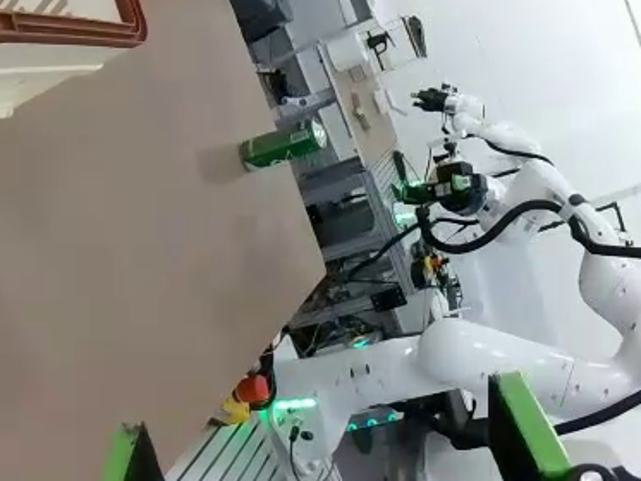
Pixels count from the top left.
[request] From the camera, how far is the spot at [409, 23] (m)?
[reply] 3.12 m
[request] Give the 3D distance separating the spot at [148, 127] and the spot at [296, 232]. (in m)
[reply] 0.45 m
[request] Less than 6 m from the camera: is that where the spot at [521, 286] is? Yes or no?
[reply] yes
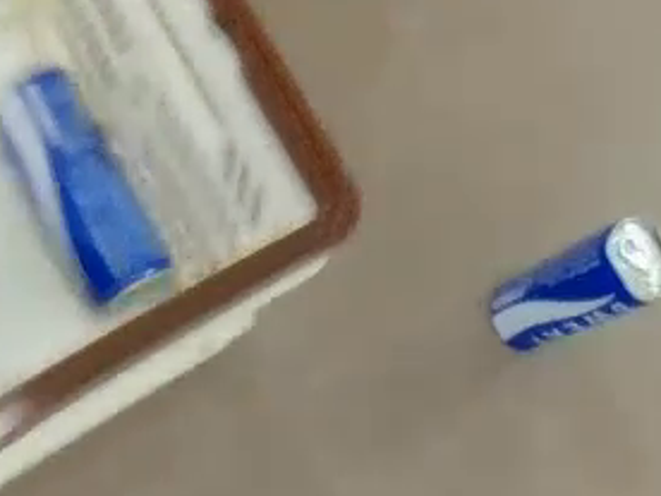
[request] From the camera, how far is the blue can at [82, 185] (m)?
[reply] 0.45 m
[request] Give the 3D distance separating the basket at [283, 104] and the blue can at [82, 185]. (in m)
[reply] 0.16 m
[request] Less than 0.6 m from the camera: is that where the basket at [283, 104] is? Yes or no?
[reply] yes
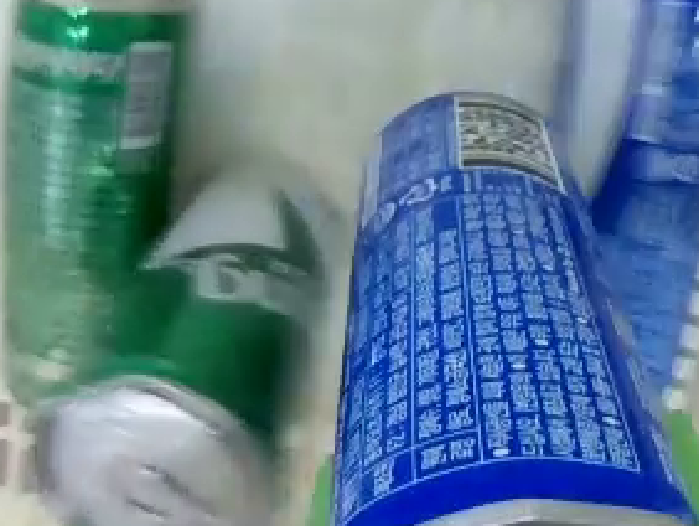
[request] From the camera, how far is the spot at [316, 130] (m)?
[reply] 0.28 m
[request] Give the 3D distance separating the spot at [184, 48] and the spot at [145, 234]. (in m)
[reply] 0.06 m
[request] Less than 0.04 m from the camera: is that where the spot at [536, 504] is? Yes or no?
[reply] no
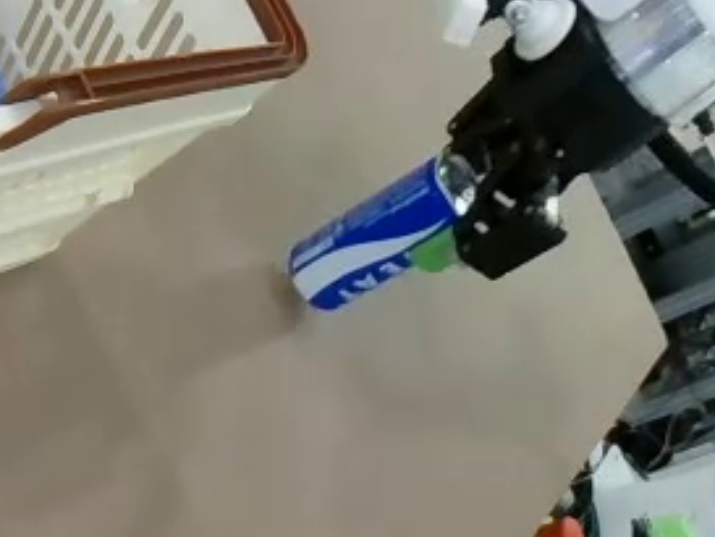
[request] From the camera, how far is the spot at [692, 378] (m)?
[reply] 3.05 m
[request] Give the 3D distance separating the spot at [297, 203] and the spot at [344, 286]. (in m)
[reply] 0.13 m
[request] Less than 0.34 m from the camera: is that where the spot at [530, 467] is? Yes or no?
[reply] no
